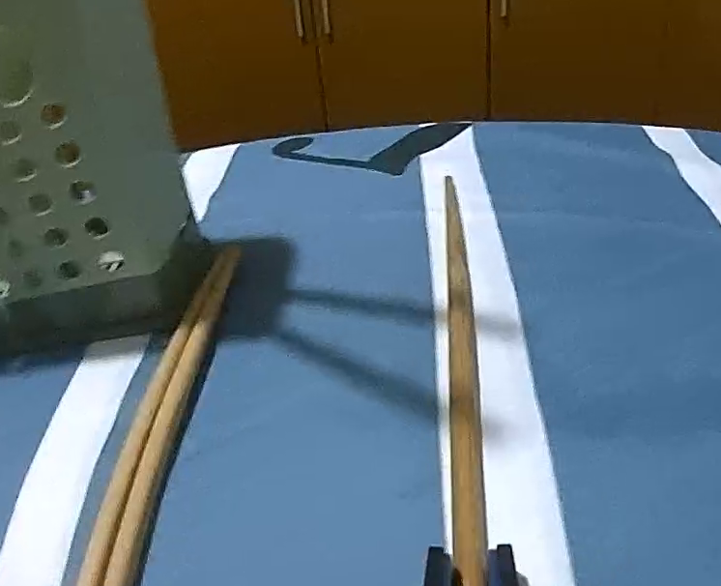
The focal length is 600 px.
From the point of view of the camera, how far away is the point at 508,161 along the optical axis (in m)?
0.288

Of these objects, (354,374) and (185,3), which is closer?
(354,374)

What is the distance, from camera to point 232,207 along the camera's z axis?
11.08 inches

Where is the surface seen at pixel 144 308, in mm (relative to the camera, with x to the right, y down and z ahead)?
(-80, 3, 211)

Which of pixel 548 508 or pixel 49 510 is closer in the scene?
pixel 548 508

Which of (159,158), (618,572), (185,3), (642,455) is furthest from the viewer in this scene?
(185,3)

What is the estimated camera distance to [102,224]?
191 millimetres

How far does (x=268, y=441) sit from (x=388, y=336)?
2.09 inches

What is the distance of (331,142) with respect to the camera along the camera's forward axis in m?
0.328

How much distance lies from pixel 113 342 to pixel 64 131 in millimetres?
84

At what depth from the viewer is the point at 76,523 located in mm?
149

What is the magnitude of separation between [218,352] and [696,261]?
18.3cm

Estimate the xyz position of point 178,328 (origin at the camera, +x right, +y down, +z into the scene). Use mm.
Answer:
(-67, 11, 213)

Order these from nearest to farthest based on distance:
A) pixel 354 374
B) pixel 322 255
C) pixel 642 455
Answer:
pixel 642 455, pixel 354 374, pixel 322 255

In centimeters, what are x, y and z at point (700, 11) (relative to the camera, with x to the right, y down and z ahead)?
(74.6, -72.3, 113.8)

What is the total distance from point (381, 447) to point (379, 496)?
16 mm

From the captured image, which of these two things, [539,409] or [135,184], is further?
[135,184]

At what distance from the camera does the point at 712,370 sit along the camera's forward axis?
0.161m

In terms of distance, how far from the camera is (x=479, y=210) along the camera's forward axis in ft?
0.824

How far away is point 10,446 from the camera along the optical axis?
7.06 inches

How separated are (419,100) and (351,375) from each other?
128.1cm

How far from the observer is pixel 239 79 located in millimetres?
1332

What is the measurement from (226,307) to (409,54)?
1217mm
